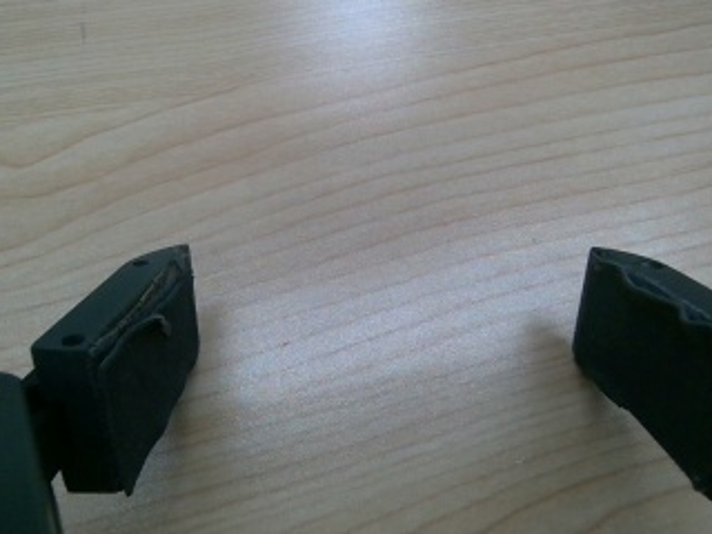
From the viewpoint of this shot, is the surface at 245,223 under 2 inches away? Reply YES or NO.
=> NO
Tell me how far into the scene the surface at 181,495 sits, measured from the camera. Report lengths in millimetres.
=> 87 millimetres
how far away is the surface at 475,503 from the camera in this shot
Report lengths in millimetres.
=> 88 millimetres
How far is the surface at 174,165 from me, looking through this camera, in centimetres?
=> 12.0 centimetres
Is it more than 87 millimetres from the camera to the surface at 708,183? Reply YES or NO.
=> YES
